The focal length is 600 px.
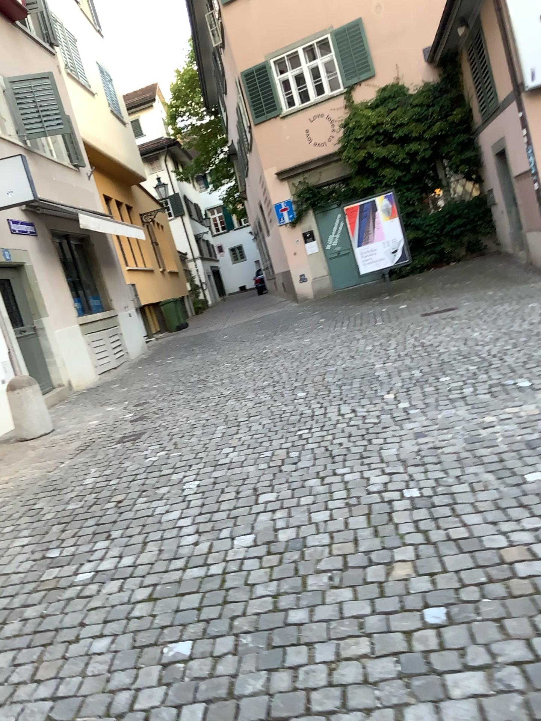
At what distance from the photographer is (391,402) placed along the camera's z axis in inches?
184

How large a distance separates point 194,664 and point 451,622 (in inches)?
35.9

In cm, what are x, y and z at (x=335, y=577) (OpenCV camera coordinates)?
(27, 93, 248)

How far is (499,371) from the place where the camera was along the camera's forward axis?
479 cm

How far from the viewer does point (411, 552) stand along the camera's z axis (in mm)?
2539

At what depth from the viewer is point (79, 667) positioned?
2279mm

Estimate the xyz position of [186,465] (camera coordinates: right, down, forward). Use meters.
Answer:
(-0.60, 0.81, 4.34)

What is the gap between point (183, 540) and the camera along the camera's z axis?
3131 millimetres

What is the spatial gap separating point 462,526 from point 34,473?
357 cm

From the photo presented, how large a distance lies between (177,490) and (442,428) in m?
1.77

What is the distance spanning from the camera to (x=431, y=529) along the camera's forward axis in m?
2.69

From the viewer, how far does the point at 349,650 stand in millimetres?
2021

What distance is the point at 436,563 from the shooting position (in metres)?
2.41

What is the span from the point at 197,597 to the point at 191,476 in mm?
1540

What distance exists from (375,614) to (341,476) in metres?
1.34

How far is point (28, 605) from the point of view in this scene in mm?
2834

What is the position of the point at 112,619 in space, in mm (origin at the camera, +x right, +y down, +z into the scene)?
(-663, 1132, 2547)
